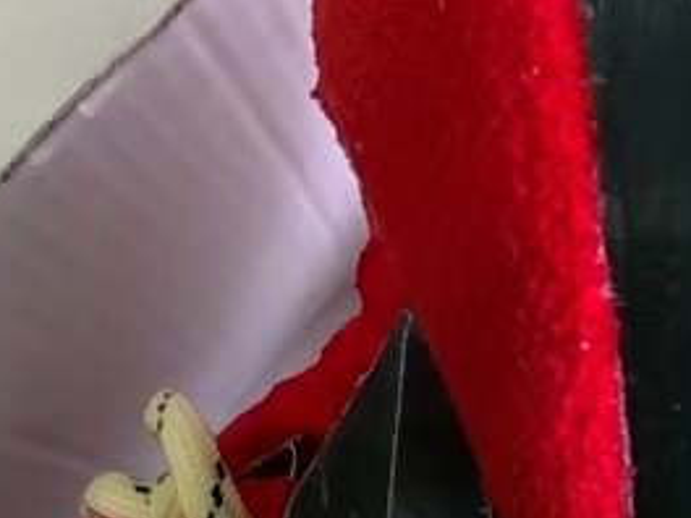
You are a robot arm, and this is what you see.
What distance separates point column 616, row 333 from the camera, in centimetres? 6.0 cm.
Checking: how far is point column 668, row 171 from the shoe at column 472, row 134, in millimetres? 12 mm.
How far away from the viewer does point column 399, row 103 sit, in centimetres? 6.8 cm.
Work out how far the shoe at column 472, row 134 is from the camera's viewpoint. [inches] 2.5 in.
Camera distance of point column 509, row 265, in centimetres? 6.2 cm.
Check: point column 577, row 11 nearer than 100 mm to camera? Yes.
